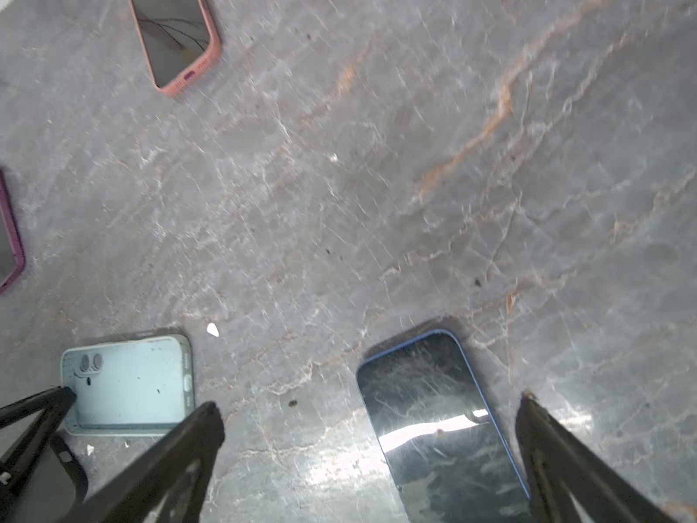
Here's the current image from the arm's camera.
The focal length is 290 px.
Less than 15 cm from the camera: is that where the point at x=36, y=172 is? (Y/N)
N
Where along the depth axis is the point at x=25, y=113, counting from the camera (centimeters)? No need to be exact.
38 cm
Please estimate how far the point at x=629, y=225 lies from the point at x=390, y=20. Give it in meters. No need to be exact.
0.20 m
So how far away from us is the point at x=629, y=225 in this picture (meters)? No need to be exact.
0.15 m
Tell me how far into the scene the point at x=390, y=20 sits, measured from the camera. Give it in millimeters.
209 mm
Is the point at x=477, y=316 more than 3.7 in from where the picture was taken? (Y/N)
Y
